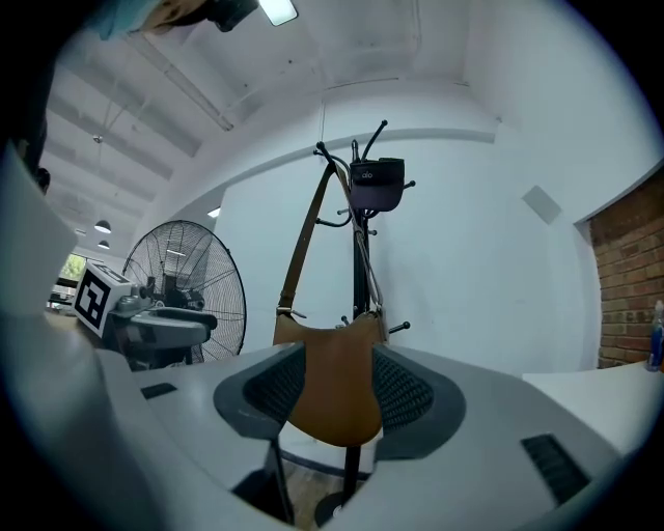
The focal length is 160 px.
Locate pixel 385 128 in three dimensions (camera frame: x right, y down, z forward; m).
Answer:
(0.345, -0.919, 0.811)

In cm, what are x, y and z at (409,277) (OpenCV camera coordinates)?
(34.4, 5.1, 66.8)

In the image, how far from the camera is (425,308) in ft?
2.034

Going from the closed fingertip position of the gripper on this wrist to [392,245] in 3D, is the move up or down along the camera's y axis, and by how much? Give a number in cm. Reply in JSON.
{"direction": "up", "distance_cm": 15.3}

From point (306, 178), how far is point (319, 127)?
0.529 meters

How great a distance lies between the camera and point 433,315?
0.604 meters

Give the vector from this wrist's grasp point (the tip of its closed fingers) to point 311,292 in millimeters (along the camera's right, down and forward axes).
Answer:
(-104, 85, 682)

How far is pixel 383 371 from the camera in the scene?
0.299ft

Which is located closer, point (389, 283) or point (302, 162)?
point (389, 283)

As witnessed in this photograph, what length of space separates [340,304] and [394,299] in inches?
9.91

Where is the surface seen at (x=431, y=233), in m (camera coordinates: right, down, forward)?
(0.470, -0.156, 0.675)

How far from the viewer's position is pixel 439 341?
571mm

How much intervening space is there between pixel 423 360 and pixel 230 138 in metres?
2.578

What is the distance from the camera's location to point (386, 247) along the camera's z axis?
72.5 cm

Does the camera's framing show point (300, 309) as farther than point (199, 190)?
No

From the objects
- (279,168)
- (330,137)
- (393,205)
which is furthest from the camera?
(279,168)

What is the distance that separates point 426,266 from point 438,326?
27.5 centimetres

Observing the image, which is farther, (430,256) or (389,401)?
(430,256)

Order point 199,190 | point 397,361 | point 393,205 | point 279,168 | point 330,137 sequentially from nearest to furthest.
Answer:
point 397,361
point 393,205
point 330,137
point 279,168
point 199,190

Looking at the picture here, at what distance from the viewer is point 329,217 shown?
847 millimetres

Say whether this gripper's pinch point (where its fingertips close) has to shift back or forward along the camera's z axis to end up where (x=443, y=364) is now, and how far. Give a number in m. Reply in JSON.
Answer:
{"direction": "back", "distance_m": 0.041}

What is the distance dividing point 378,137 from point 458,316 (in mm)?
1155

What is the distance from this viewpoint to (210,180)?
1.328 m

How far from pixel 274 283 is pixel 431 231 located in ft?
2.864

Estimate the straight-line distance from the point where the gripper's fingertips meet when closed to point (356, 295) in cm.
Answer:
32.5

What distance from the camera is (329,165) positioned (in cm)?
38.4

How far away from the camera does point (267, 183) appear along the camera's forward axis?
3.484 ft
